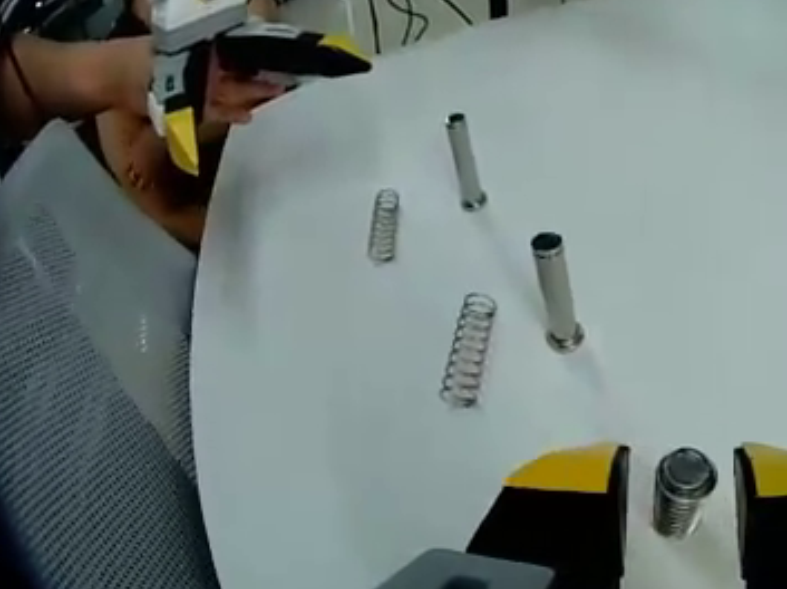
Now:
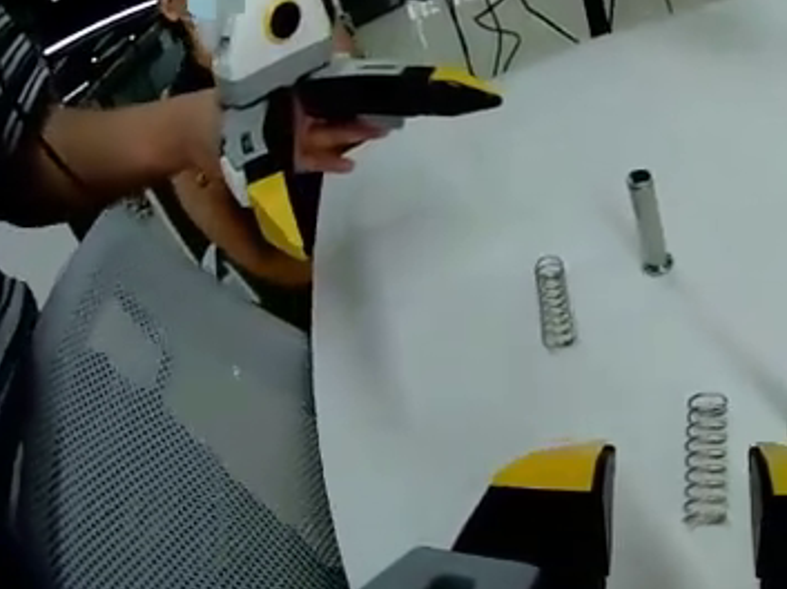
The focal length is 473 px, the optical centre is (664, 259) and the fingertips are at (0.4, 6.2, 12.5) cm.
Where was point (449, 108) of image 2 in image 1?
[330, 70]
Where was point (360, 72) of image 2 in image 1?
[265, 33]
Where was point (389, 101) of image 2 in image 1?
[285, 60]
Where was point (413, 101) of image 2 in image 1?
[303, 62]
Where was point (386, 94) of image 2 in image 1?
[284, 54]
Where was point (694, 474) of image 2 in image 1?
[458, 363]
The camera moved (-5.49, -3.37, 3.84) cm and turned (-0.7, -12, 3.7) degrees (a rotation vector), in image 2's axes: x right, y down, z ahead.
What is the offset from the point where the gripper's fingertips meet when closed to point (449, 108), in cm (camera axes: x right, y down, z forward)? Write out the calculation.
Match in image 1: (330, 70)
Lens distortion: too large to triangulate
Depth ≈ 24.6 cm
Right of the camera ≈ -12.6 cm
Down from the camera ≈ -8.8 cm
From the fingertips = (right, down, depth) - fingertips = (-12.6, -8.8, 24.6) - (0.4, 6.2, 12.5) = (-13.0, -15.0, 12.1) cm
Between the fingers? no
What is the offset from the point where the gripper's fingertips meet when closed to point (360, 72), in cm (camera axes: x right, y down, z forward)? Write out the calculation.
Match in image 1: (265, 33)
Lens distortion: too large to triangulate
Depth ≈ 22.1 cm
Right of the camera ≈ -18.0 cm
Down from the camera ≈ -11.0 cm
From the fingertips = (right, down, depth) - fingertips = (-18.0, -11.0, 22.1) - (0.4, 6.2, 12.5) = (-18.4, -17.2, 9.6) cm
Between the fingers? no
